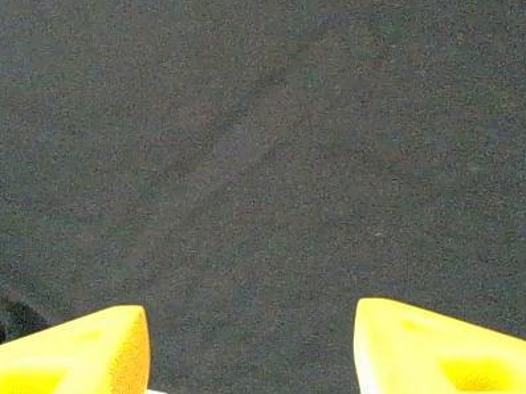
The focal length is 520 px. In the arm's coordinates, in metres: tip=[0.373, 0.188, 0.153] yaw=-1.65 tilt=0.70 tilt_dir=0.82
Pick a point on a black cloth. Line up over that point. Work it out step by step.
Black cloth: at (241, 76)
Where the gripper would land: (435, 207)
Gap right in the picture ≈ -0.089 m
Gap up in the picture ≈ 0.057 m
Picture right, in the arm's axes = (cos(yaw), sin(yaw)) = (cos(-1.65), sin(-1.65)) = (-0.079, -0.997)
Picture up, in the arm's axes = (-sin(yaw), cos(yaw)) = (0.997, -0.079)
Move = gap right × picture right + gap up × picture up = -0.089 × (-0.079, -0.997) + 0.057 × (0.997, -0.079) = (0.064, 0.084) m
New position = tip + move = (0.373, 0.188) + (0.064, 0.084) = (0.437, 0.272) m
Length of the move = √(0.064² + 0.084²) = 0.106 m
Already lined up (within 0.02 m)? 0.106 ≥ 0.02, so no
